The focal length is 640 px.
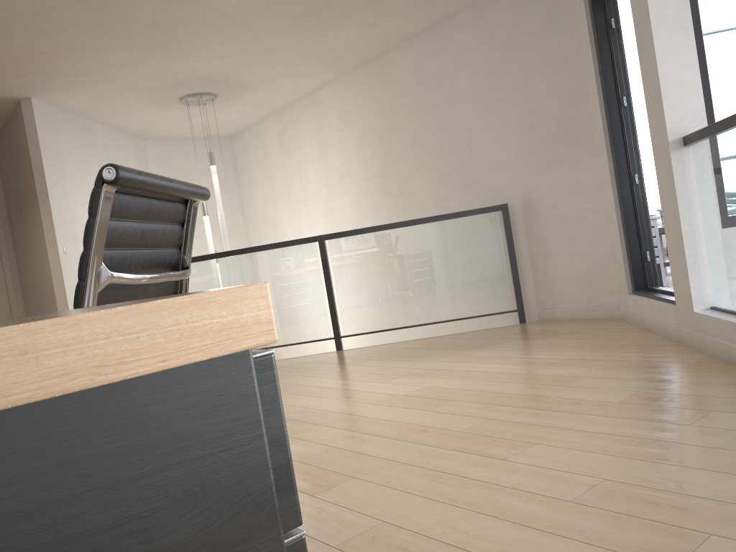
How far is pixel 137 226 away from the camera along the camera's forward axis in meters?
1.31

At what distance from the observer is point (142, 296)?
4.54 ft

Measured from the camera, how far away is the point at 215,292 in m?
0.40

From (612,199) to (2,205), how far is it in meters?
6.32

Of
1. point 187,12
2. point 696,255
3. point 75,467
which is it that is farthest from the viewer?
point 187,12

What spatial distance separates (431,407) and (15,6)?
143 inches

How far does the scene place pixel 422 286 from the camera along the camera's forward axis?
538cm

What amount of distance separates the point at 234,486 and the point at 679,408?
94.1 inches

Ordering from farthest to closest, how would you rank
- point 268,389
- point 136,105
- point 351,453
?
point 136,105 > point 351,453 > point 268,389

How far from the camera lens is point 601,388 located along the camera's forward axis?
2.87 metres

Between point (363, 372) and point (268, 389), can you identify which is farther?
point (363, 372)

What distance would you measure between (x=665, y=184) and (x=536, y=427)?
1.73 metres

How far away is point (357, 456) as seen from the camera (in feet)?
8.06

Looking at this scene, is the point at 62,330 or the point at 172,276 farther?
the point at 172,276

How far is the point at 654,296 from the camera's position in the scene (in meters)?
3.99

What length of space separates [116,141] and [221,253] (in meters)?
2.79

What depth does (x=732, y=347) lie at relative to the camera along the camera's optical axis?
288 cm

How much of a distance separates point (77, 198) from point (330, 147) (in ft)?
8.80

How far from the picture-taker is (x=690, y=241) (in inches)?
130

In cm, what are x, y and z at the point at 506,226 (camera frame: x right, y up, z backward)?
(114, 41, -526)

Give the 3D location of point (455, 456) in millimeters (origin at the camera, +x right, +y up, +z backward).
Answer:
(313, -644, -2281)

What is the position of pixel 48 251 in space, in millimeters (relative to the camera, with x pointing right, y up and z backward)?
(-2963, 230, -5912)

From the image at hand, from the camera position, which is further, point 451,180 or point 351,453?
point 451,180
